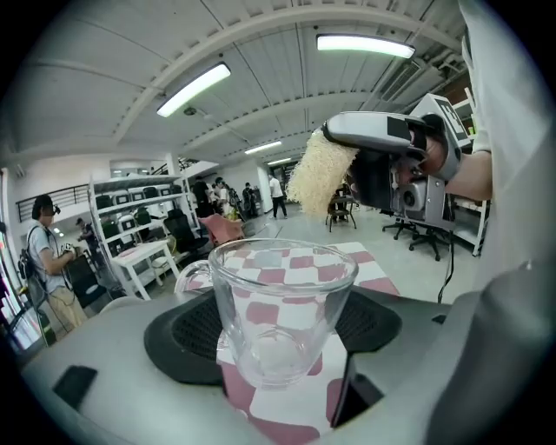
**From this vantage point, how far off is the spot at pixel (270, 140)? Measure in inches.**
About 164.8 in from the camera.

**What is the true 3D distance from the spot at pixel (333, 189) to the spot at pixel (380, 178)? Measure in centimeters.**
Approximately 8.6 cm.

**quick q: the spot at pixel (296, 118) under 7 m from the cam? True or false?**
True

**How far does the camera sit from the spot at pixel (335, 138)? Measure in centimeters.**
10.1 cm or so.

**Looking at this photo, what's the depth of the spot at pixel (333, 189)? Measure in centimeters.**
10.8 cm from the camera.

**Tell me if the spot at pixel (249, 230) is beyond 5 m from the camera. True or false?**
False

